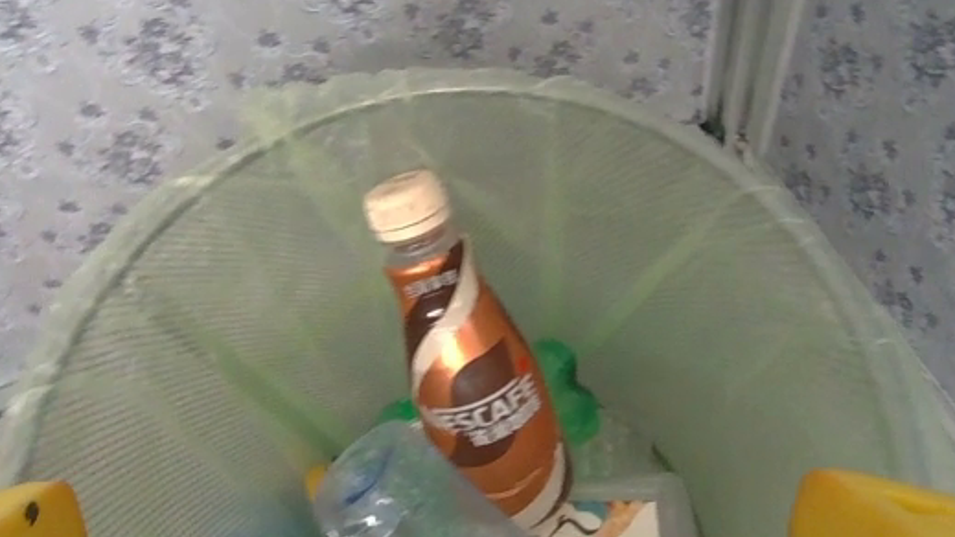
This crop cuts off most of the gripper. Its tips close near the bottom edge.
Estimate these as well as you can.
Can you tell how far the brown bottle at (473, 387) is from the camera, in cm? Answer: Somewhere near 29.2 cm.
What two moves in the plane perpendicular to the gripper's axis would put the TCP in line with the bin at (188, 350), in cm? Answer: Shift 9.8 cm to the left and 9.3 cm down.
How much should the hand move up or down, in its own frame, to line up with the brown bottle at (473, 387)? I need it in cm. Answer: Go 10.7 cm down.
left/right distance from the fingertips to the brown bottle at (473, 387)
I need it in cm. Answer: 1.8 cm to the right, approximately.
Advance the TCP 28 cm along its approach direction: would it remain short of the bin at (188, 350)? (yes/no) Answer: No.
